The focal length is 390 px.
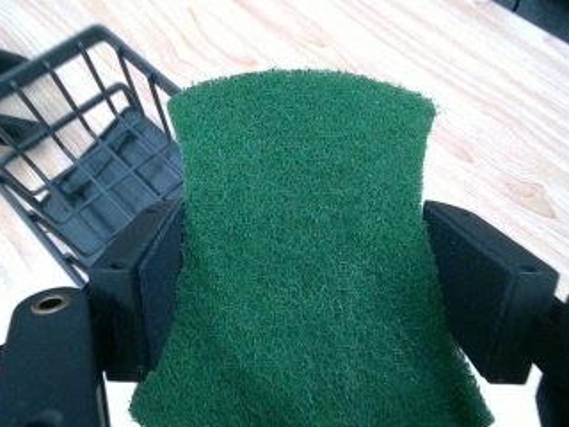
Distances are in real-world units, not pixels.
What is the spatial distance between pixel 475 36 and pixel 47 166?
15.15 inches

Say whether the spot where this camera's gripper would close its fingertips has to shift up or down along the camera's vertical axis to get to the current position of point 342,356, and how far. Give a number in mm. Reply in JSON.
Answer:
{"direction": "down", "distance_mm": 24}

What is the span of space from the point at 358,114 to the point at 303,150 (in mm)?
17

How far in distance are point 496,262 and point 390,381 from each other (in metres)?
0.032

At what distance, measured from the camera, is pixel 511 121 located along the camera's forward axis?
318mm

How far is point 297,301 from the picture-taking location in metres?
0.085

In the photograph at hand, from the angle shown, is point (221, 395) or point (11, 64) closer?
point (221, 395)

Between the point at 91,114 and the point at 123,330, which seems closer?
the point at 123,330

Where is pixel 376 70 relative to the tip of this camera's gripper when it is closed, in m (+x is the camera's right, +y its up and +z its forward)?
(0.074, 0.130, 0.224)

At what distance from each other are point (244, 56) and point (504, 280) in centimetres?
31.6

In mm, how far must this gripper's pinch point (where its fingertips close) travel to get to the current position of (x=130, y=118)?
190

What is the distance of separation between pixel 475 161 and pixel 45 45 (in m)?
0.372

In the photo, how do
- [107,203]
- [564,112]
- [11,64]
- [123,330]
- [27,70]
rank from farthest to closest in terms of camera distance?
1. [564,112]
2. [11,64]
3. [107,203]
4. [27,70]
5. [123,330]

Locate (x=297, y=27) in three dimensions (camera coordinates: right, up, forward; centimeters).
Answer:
(1.2, 17.2, 35.6)

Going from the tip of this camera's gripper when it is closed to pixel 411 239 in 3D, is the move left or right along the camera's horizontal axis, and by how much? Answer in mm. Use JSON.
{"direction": "right", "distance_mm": 24}

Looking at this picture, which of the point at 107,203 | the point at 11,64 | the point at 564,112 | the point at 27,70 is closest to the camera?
the point at 27,70

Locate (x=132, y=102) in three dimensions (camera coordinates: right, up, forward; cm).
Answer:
(-10.0, 7.3, 24.9)

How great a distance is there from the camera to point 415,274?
3.48 inches

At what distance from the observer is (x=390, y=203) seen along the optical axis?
92mm

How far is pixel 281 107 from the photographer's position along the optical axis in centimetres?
9.7

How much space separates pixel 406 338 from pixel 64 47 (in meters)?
0.208

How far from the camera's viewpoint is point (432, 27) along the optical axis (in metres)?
0.366

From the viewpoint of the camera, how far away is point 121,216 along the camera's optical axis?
235 mm

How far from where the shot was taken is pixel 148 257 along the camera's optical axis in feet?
0.234

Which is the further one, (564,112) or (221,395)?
(564,112)

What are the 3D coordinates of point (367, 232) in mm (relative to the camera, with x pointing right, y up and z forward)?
(19, -4, 89)

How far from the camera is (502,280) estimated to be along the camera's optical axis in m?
0.071
